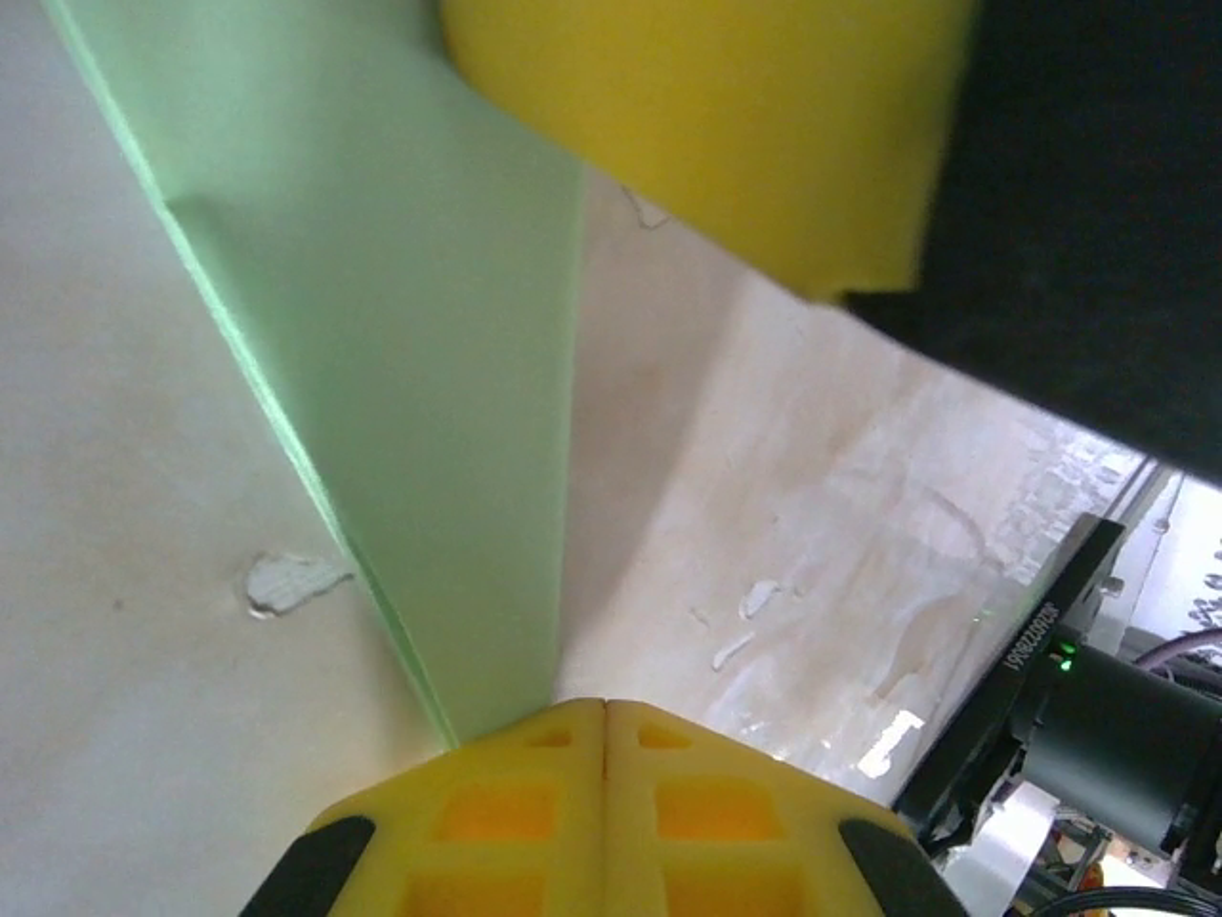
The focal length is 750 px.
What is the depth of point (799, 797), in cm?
6.8
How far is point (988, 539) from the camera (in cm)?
21.8
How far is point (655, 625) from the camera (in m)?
0.107
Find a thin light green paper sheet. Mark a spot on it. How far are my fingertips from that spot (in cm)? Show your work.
Where the fingertips would meet: at (604, 739), depth ≈ 9.4 cm
Thin light green paper sheet: at (375, 230), depth ≈ 5.5 cm
Ahead = object depth - fingertip depth = 5.5 - 9.4 = -3.9 cm
Right of the fingertips ≈ -1.7 cm
Down from the fingertips ≈ -5.2 cm
Distance = √(ahead² + right² + down²) = √((-3.9)² + (-1.7)² + (-5.2)²) = 6.7 cm
